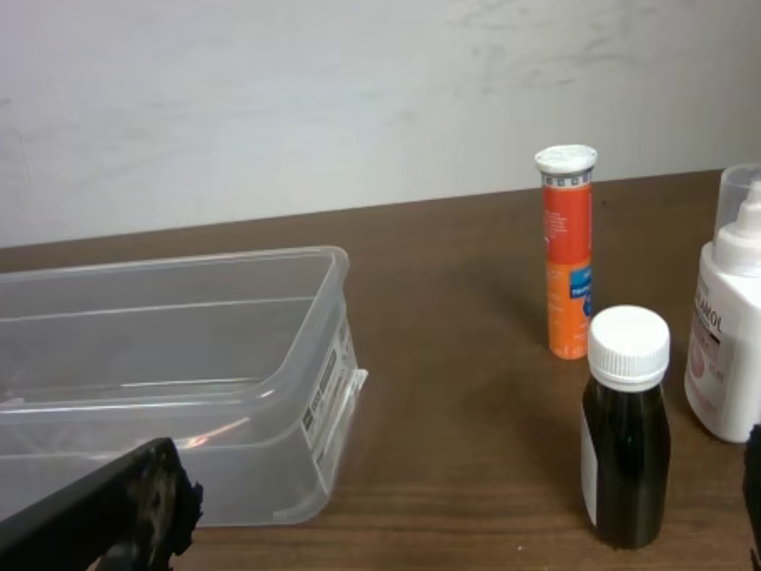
For this photo, is the white cap at [630, 340] or the orange tube at [563, 162] closer to the camera?
Answer:
The white cap, I think.
I'd like to know the width of the white cap at [630, 340].
Answer:
29mm wide.
